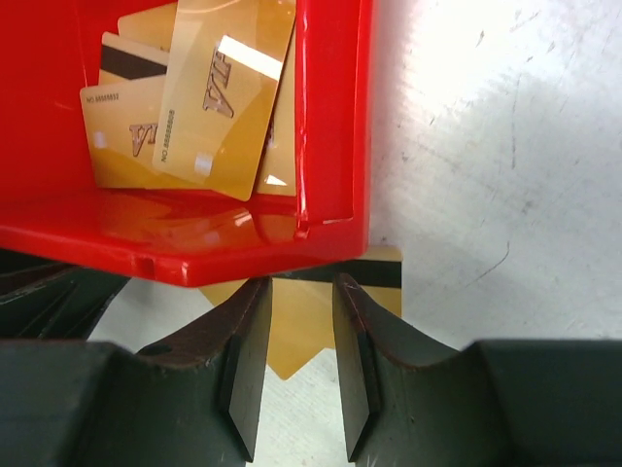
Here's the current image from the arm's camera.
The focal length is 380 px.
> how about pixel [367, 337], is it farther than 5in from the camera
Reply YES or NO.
NO
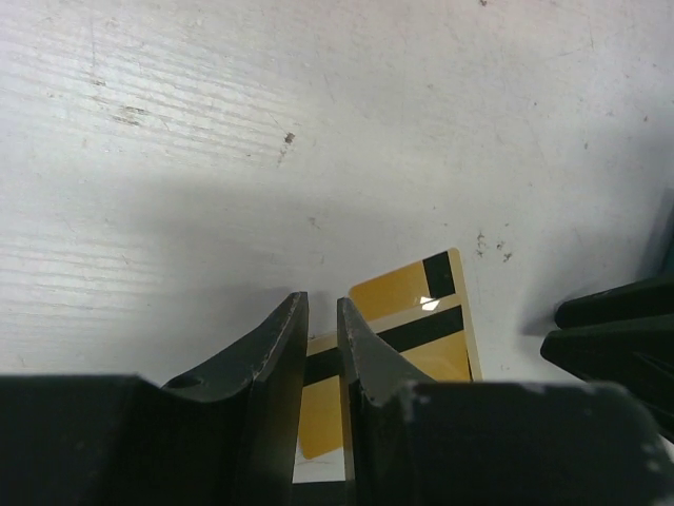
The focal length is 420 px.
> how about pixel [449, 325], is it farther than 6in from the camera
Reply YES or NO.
YES
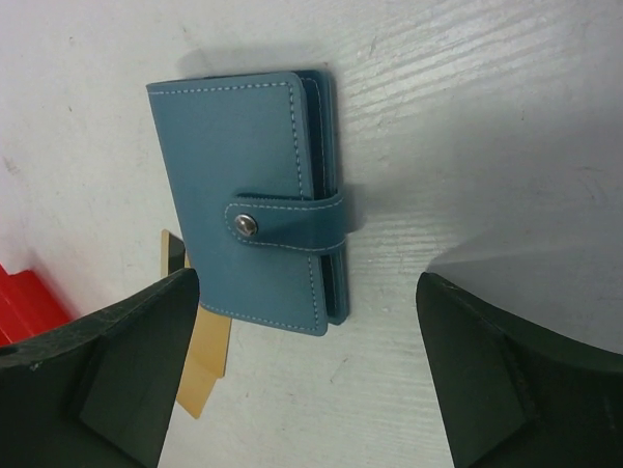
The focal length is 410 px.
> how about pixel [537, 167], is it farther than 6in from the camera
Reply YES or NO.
NO
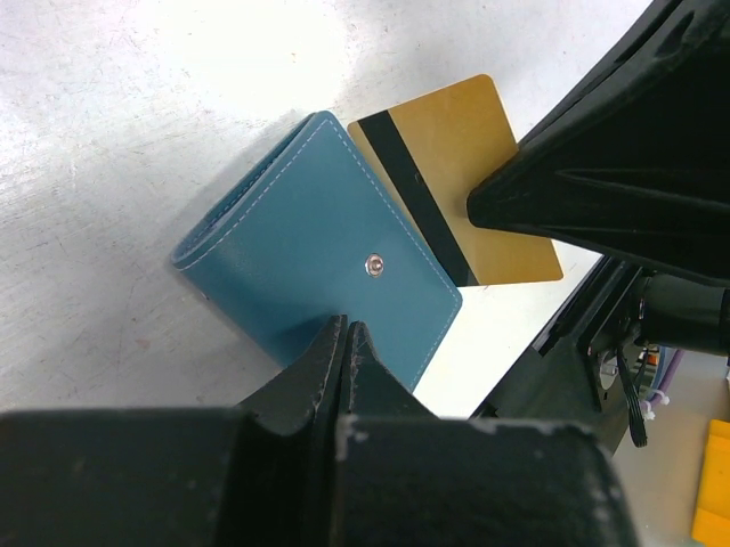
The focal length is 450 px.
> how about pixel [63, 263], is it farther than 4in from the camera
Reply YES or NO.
YES
